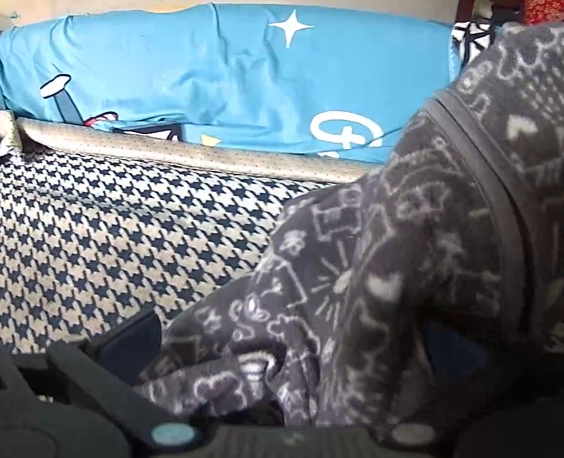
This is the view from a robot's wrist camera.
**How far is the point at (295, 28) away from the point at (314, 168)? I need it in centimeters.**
around 16.2 centimeters

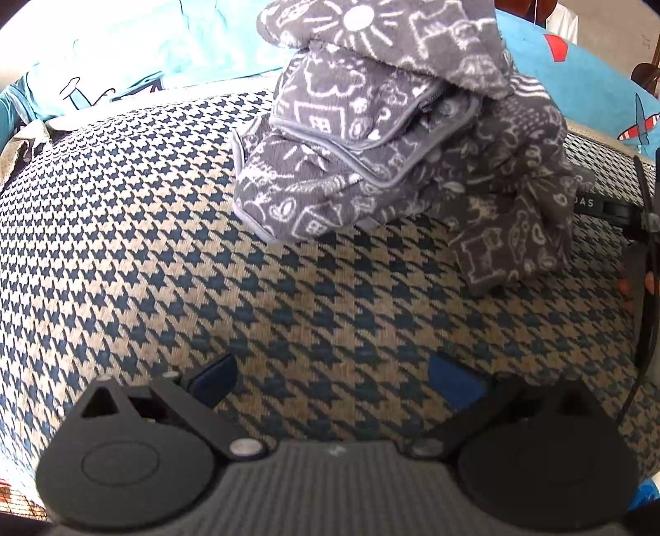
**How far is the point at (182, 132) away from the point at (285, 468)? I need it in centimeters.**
around 24.3 centimeters

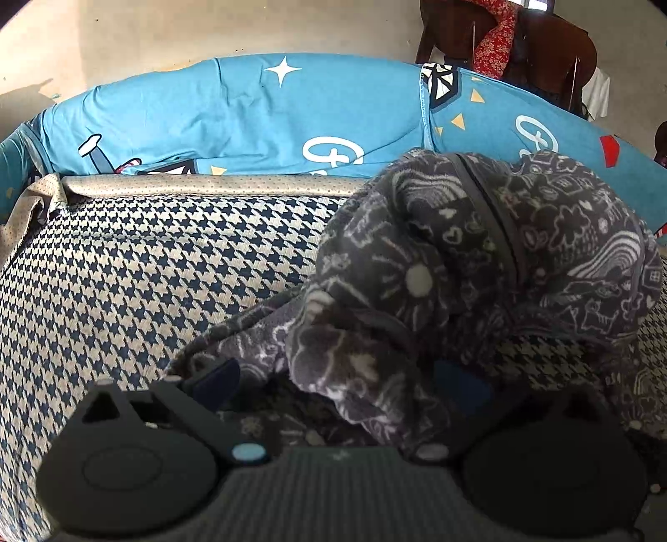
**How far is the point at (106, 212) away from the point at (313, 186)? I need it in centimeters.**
around 30.7 centimeters

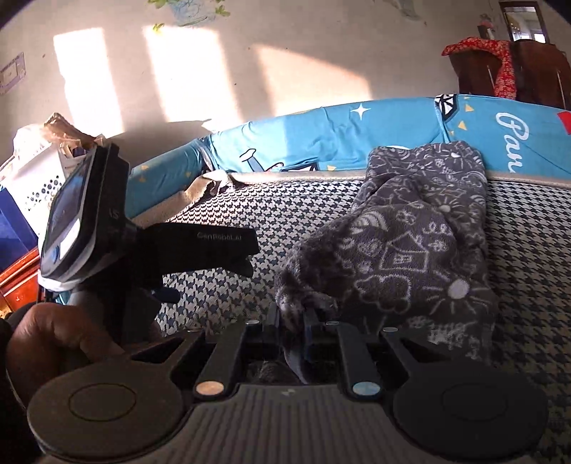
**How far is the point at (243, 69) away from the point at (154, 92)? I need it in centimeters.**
around 36.5 centimeters

